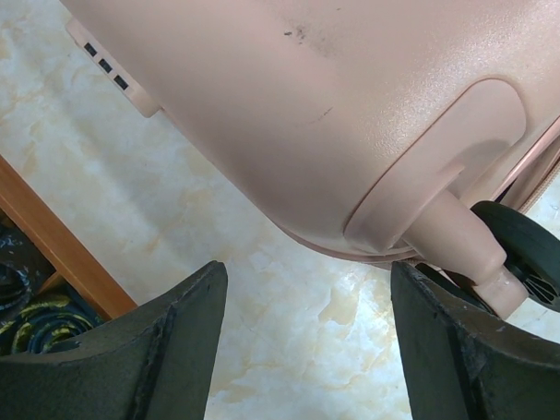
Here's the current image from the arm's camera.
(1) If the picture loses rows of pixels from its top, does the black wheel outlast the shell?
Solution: Yes
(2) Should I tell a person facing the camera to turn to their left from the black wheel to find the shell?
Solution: No
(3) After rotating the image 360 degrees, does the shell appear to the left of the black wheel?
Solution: Yes
